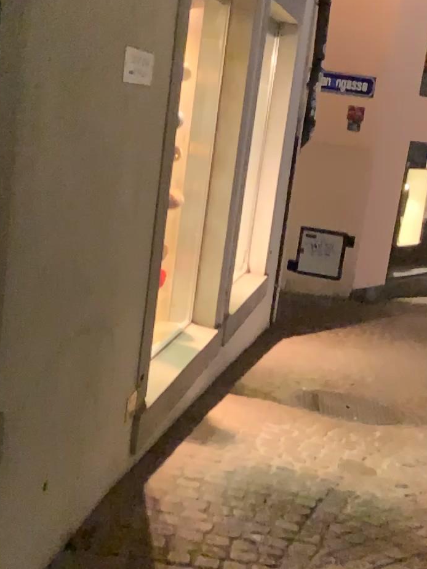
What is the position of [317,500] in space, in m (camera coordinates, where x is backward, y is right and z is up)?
(-4.10, 0.44, -0.92)

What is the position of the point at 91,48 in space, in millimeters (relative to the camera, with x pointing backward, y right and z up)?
(-2712, -327, 636)

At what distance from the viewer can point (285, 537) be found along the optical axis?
364 cm

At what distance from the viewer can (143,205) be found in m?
3.56

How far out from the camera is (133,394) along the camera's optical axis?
3858mm

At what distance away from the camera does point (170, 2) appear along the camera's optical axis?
11.5 ft

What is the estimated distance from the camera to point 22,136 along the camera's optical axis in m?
2.32

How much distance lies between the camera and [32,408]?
262 cm

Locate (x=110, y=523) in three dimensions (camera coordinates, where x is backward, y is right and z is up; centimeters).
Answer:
(-353, -37, -87)

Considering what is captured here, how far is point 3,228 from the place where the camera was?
2.22 m

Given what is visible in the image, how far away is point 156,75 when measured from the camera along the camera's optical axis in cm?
349

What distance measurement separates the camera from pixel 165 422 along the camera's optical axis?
4717mm
